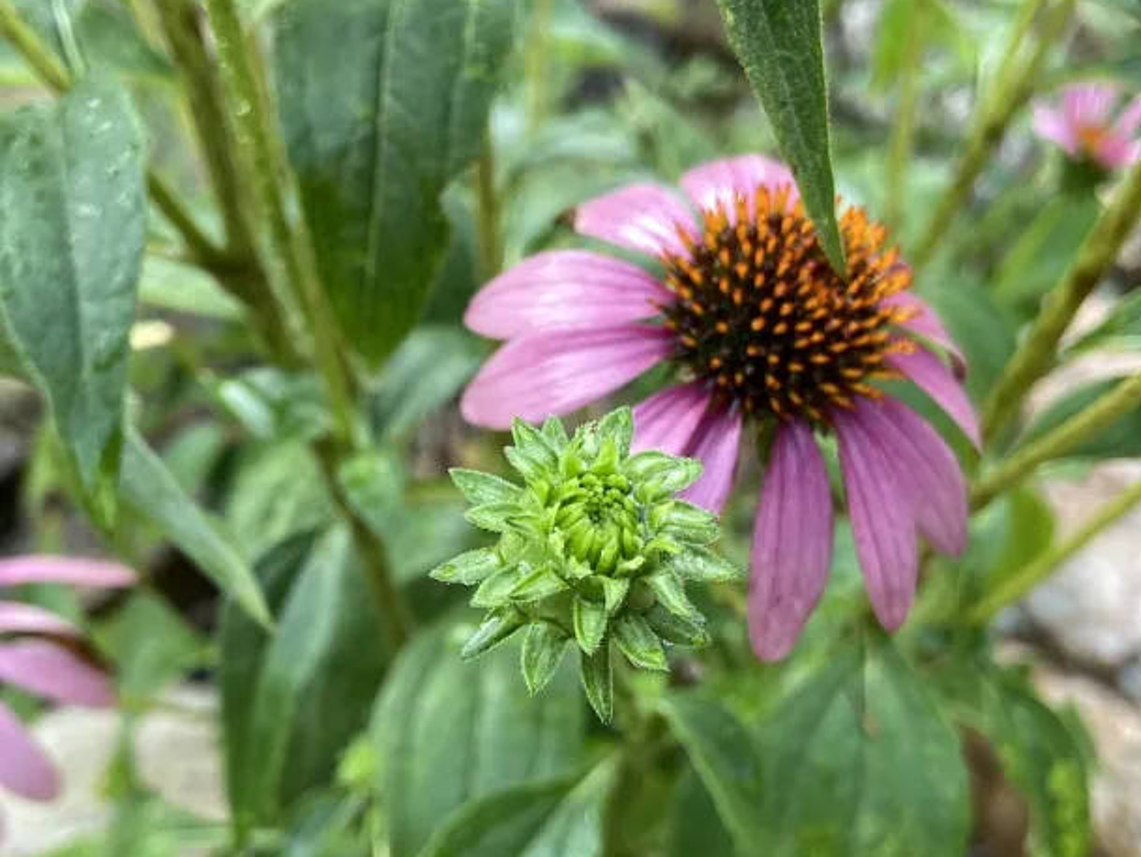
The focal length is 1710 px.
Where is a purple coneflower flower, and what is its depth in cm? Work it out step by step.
Position in the image: (746, 374)
Endpoints: (540, 254), (967, 535)
Apparent size = √((967 - 540)² + (535 - 254)²) = 511 px
True size ≈ 8.2 cm
Depth = focal length × true size / apparent size = 1710 × 8.2 / 511 = 27.4 cm
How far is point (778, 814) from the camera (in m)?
0.293
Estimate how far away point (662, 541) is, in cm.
21.0
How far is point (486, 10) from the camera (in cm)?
24.6
